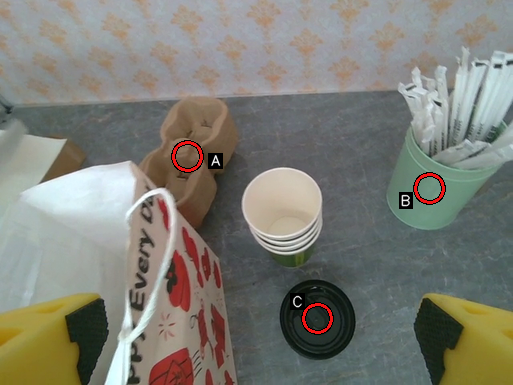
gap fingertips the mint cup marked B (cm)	36.0
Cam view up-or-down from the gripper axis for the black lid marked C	down
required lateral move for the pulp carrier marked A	left
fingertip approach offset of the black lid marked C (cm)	21.3
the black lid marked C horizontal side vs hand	right
